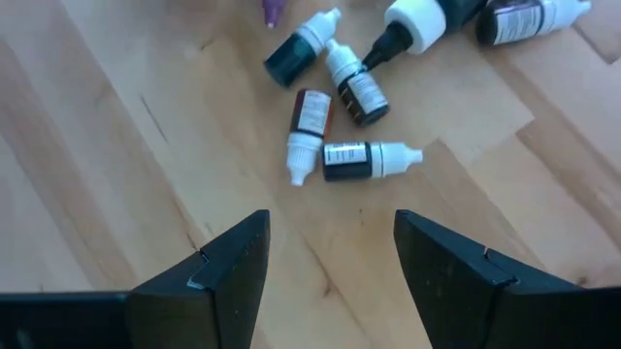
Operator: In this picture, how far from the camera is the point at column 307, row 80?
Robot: 0.175 m
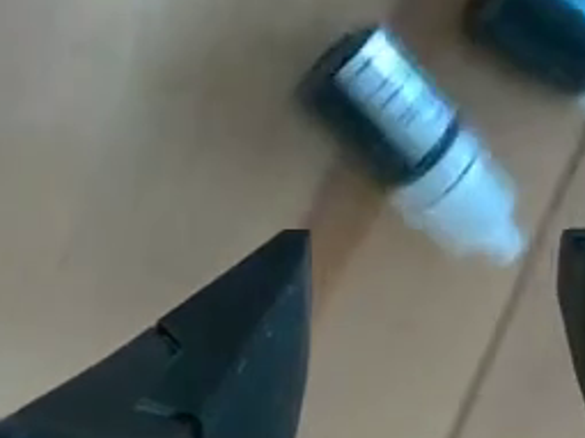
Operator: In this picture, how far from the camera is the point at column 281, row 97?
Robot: 0.133 m
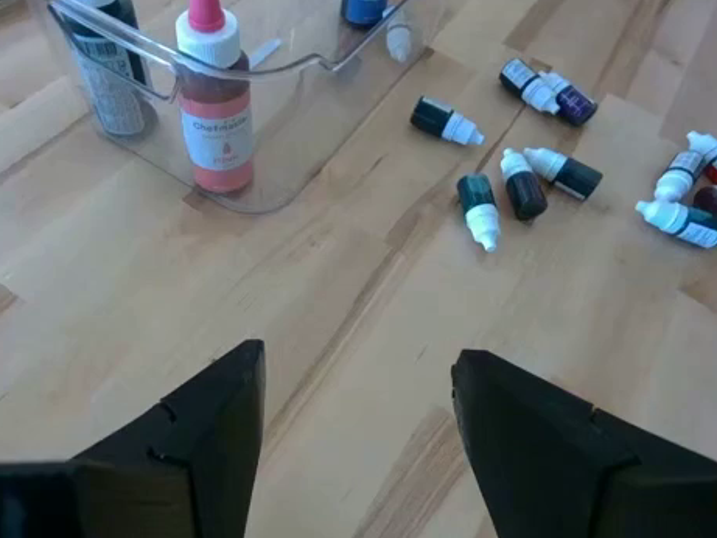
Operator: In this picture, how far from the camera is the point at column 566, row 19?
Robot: 0.430 m
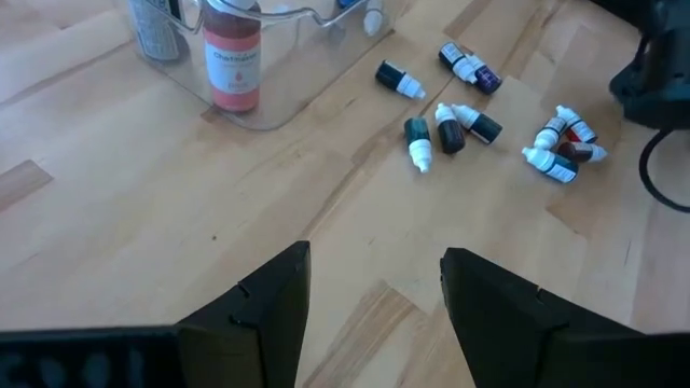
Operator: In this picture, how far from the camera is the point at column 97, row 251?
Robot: 0.202 m
